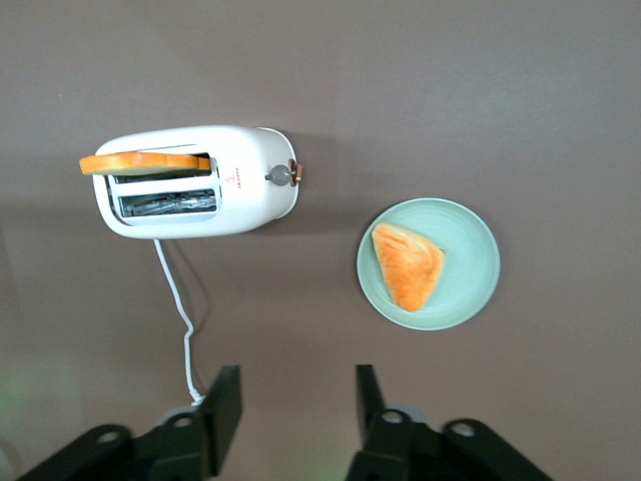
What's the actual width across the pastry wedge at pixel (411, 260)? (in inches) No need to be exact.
Approximately 4 in.
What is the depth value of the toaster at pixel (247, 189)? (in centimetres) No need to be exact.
Approximately 43 cm.
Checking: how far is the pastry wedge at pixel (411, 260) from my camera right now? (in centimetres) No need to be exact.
Approximately 53 cm.
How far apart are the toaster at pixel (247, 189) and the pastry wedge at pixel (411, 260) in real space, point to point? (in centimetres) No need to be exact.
Approximately 24 cm.
